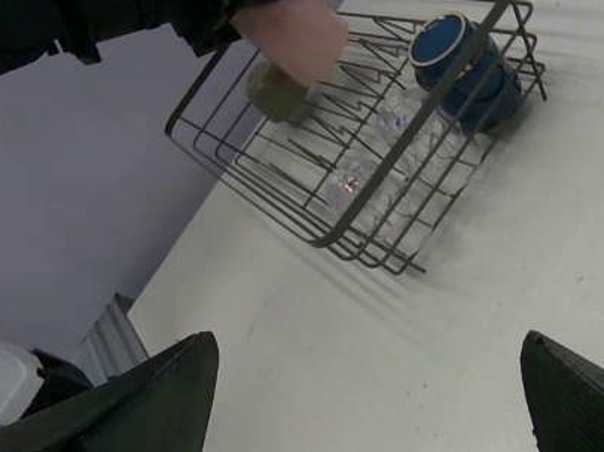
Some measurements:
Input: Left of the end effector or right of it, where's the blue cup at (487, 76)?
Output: right
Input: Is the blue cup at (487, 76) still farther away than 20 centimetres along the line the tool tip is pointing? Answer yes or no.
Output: yes
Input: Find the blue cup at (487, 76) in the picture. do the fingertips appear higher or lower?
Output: lower
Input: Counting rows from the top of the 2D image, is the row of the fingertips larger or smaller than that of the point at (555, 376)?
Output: smaller
